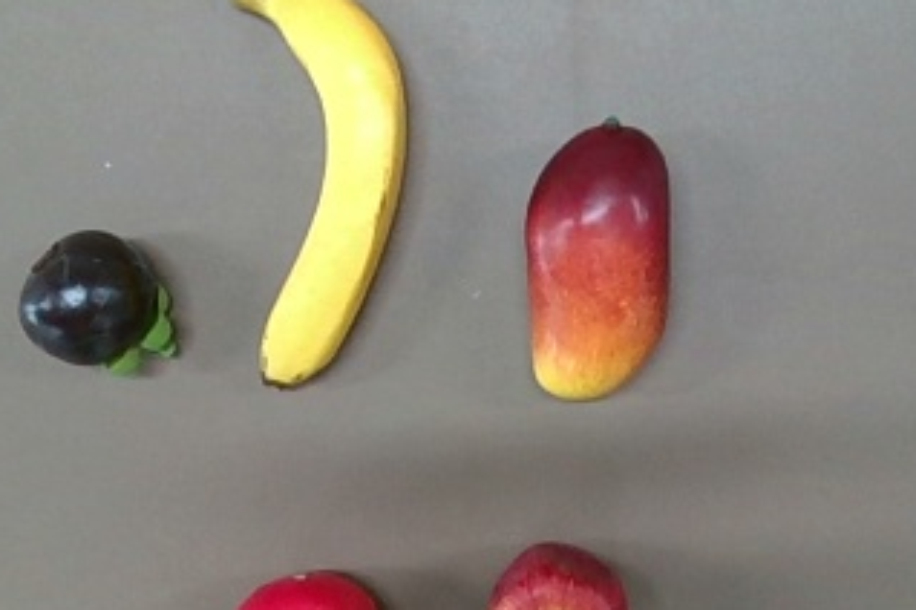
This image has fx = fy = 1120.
Measured across, the oval fruit at (600, 211) comes to 6.0 cm.
